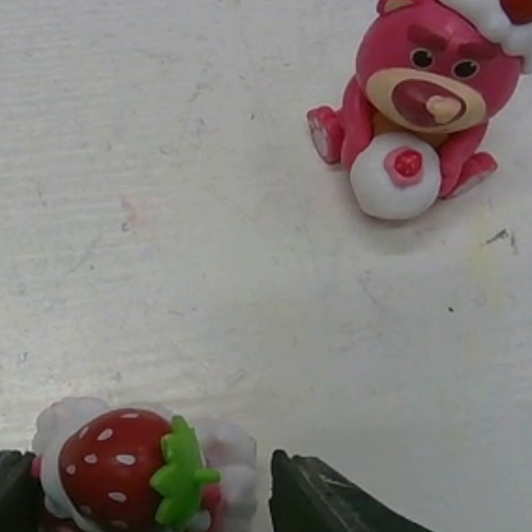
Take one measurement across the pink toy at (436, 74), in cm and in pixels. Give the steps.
Actual size ≈ 3.4 cm
Endpoints: (367, 32), (497, 111)
Size in the image = sqrt((497 - 367)^2 + (111 - 32)^2) = 152 px
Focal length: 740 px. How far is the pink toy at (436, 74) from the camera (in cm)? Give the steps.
Depth = focal length * actual size / size in the image = 740 * 3.4 / 152 = 16.6 cm
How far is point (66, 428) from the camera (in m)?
0.14
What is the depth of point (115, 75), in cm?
21.5
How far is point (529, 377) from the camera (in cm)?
18.4
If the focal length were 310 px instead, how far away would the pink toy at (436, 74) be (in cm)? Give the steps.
Depth = focal length * actual size / size in the image = 310 * 3.4 / 152 = 6.9 cm
